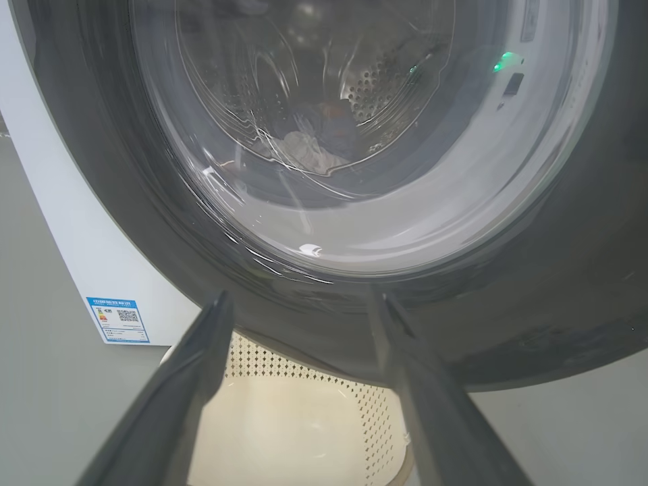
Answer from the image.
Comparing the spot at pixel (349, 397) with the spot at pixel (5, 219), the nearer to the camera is the spot at pixel (349, 397).
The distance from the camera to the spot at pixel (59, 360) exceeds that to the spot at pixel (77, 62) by 0.26 meters.
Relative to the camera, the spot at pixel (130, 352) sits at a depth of 0.52 meters.
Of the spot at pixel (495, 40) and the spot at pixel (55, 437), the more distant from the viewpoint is the spot at pixel (55, 437).
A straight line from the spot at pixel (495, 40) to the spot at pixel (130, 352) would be 0.64 meters long.
